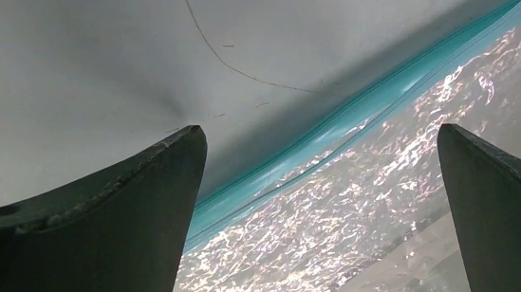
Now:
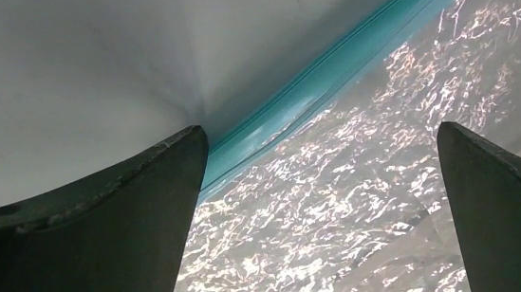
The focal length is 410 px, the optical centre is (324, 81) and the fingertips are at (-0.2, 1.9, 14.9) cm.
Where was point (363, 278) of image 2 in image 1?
out of view
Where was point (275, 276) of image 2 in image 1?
out of view
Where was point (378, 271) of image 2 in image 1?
out of view
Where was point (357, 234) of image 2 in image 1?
[343, 260]
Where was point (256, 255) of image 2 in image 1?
[256, 278]
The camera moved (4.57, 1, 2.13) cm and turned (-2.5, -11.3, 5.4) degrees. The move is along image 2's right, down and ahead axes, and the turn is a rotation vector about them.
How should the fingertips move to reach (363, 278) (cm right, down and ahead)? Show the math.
Same point in image 1: out of view, so can't triangulate
Depth ≈ 20.3 cm
Right of the camera = (x - centre x) × depth / focal length = (363 - 324) × 20.3 / 410 = 1.9 cm
Down from the camera = (y - centre y) × depth / focal length = (278 - 81) × 20.3 / 410 = 9.8 cm
Offset = (right, down, depth) - fingertips = (1.9, 9.8, 20.3) - (-0.2, 1.9, 14.9) = (2.1, 7.9, 5.4) cm
If I closed now, would that point be between the fingertips? no
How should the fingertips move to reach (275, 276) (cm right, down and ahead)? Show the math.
Same point in image 1: out of view, so can't triangulate
Depth ≈ 18.7 cm
Right of the camera = (x - centre x) × depth / focal length = (275 - 324) × 18.7 / 410 = -2.2 cm
Down from the camera = (y - centre y) × depth / focal length = (276 - 81) × 18.7 / 410 = 8.9 cm
Offset = (right, down, depth) - fingertips = (-2.2, 8.9, 18.7) - (-0.2, 1.9, 14.9) = (-2.0, 7.0, 3.8) cm
If I closed now, would that point be between the fingertips? no
